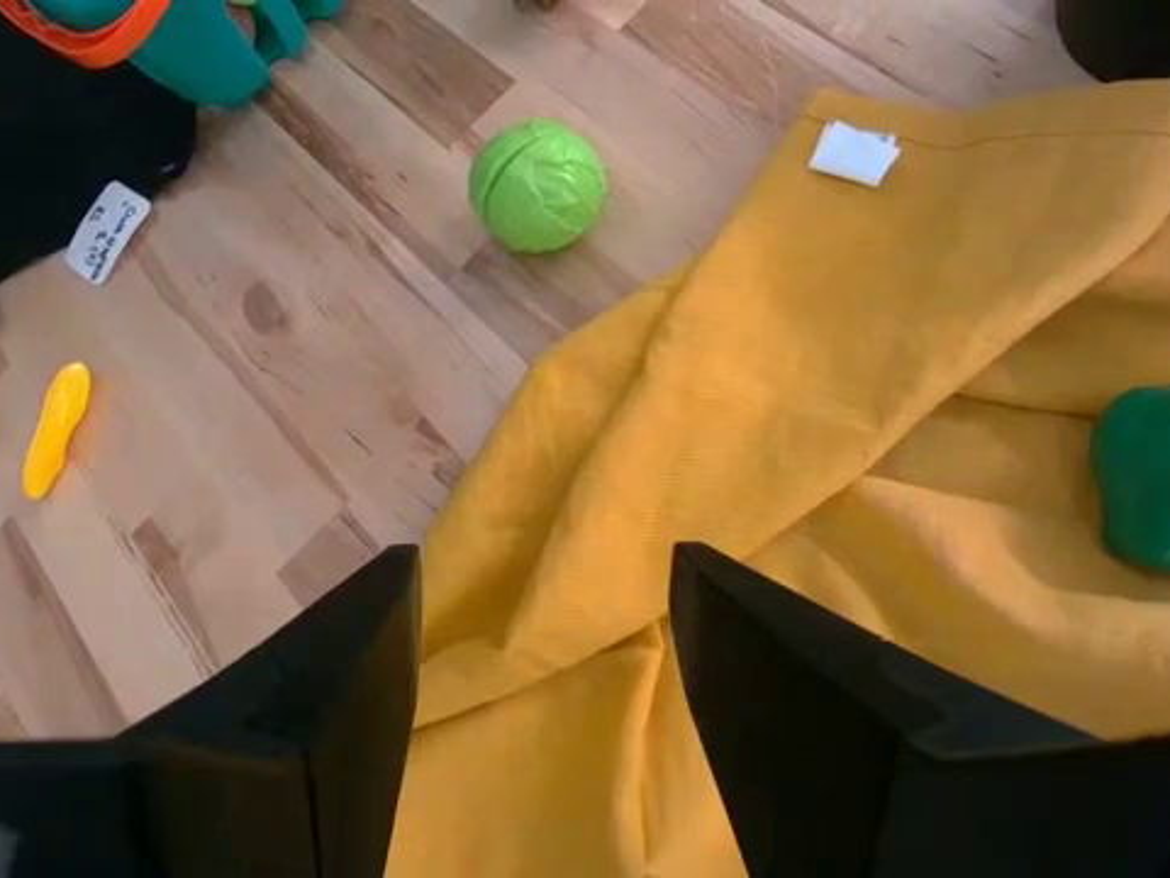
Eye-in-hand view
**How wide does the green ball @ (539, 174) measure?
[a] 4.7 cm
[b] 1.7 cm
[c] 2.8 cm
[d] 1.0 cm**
a

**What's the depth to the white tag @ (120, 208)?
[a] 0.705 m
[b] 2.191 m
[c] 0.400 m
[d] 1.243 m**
c

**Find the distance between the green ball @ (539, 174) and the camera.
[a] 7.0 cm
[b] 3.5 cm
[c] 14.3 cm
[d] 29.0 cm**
d

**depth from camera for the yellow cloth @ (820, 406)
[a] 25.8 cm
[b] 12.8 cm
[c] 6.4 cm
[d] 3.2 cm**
a

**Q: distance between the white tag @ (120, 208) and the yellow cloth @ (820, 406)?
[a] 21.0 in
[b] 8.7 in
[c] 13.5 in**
c

